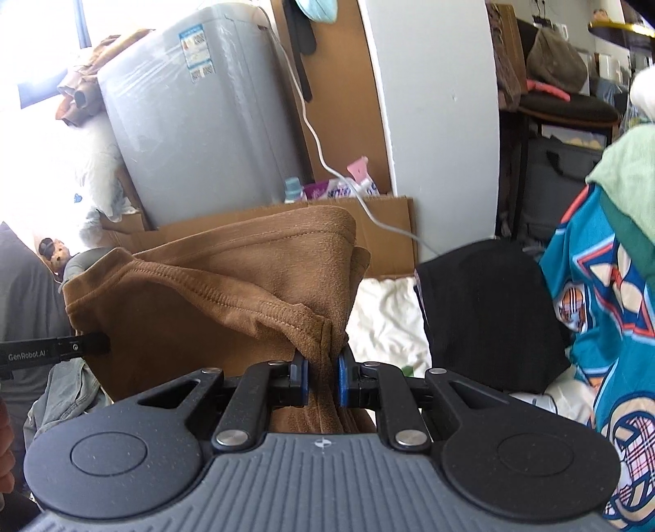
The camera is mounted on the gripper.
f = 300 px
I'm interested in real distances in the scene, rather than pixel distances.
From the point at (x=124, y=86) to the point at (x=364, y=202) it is 0.753 m.
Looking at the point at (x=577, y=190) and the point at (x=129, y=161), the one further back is the point at (x=129, y=161).
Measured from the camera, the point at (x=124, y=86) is 0.596 m away.
